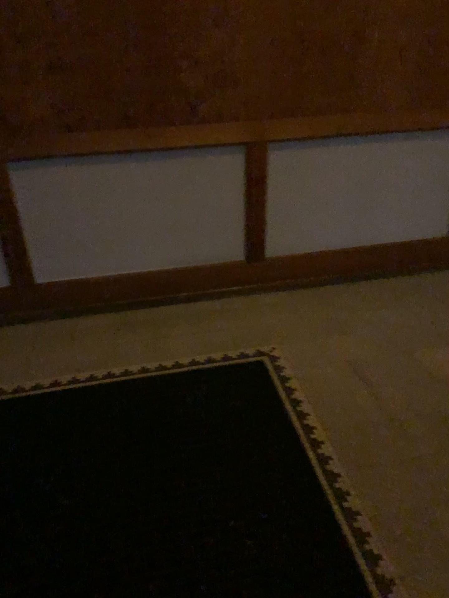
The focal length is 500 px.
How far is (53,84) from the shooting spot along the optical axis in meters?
2.22

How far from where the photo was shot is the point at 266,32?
2.29m

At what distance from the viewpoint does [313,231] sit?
2871 millimetres

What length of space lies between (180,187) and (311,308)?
976 mm

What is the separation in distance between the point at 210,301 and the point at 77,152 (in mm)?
1070

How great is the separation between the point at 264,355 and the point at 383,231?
114cm

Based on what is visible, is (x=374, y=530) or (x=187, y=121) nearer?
(x=374, y=530)

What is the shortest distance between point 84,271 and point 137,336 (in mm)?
479

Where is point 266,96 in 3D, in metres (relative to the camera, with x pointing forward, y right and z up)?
(2.42, 0.21, 0.96)

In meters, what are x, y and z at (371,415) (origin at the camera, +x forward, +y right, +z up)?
(2.05, 0.61, -0.51)

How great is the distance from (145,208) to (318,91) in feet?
3.43

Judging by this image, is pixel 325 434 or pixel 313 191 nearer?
pixel 325 434

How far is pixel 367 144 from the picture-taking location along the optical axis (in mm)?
2672

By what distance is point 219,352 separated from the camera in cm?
244

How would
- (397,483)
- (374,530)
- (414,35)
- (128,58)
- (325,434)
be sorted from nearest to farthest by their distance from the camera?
(374,530) → (397,483) → (325,434) → (128,58) → (414,35)

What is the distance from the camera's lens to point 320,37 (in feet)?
7.67

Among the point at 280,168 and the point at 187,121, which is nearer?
the point at 187,121

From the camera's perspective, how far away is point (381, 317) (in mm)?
2689

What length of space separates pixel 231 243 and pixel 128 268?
589 mm

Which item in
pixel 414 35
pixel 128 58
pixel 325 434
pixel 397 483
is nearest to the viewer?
pixel 397 483

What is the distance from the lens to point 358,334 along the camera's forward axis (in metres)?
2.56

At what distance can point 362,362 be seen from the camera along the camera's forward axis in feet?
7.72

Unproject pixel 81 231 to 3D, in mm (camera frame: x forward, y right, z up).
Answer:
(2604, -738, 320)
